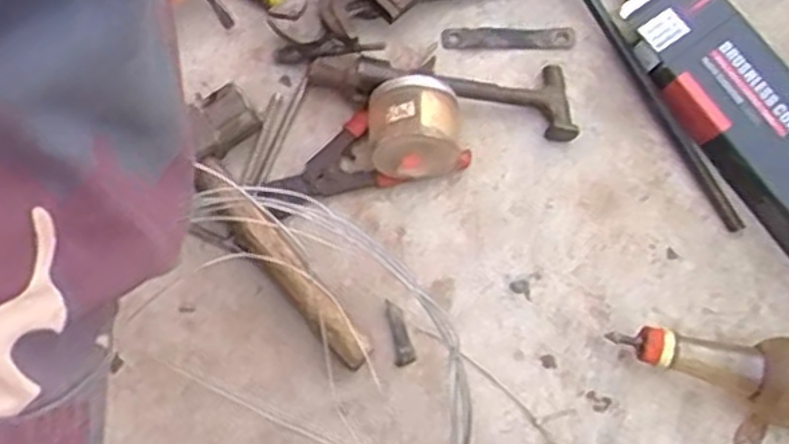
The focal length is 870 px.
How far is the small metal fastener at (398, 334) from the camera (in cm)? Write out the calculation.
Edges: (389, 301), (402, 367)
Actual size ≈ 6.2 cm
Apparent size = √((402 − 389)² + (367 − 301)²) = 67 px
Depth = focal length × actual size ÷ apparent size = 870 × 6.2 ÷ 67 = 80.5 cm
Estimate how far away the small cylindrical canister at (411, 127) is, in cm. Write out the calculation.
Edges: (416, 74), (416, 179)
Actual size ≈ 9.7 cm
Apparent size = 179 − 74 = 105 px
Depth = focal length × actual size ÷ apparent size = 870 × 9.7 ÷ 105 = 80.4 cm
